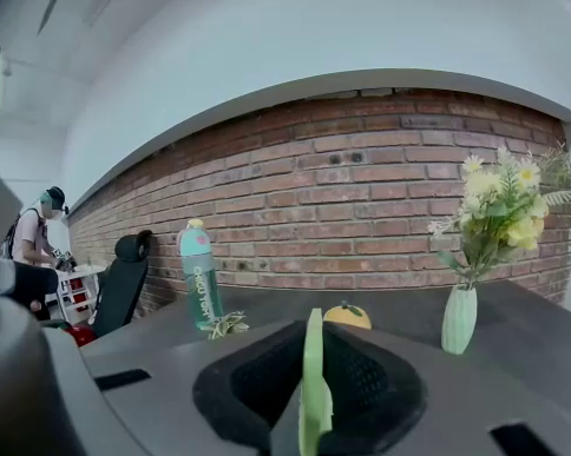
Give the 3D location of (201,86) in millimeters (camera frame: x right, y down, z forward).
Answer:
(-353, -558, 592)

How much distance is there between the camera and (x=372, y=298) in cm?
47.4

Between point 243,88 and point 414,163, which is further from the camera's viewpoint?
point 243,88

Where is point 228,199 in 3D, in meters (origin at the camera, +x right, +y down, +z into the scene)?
(-0.232, -0.114, 0.719)

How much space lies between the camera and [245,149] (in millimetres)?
679

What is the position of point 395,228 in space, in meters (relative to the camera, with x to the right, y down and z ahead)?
(0.348, -0.003, 0.498)

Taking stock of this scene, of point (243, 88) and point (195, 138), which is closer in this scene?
point (243, 88)

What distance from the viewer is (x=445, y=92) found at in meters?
0.390

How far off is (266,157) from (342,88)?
35.5cm

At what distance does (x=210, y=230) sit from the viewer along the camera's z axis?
0.763 metres

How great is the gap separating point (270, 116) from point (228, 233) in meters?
0.491

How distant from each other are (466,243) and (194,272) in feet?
1.744

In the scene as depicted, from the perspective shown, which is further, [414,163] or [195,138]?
[195,138]

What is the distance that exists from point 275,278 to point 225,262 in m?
0.233

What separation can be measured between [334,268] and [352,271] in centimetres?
6.2

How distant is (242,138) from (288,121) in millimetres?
197

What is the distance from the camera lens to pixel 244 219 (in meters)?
0.695

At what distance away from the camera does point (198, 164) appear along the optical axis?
773 mm

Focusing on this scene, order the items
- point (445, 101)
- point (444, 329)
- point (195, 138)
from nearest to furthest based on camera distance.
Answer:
point (444, 329), point (445, 101), point (195, 138)

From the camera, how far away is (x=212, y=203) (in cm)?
75.0

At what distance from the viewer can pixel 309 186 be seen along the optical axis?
0.595 meters

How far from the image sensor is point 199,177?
772 mm

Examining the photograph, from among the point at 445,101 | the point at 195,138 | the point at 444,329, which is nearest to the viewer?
the point at 444,329
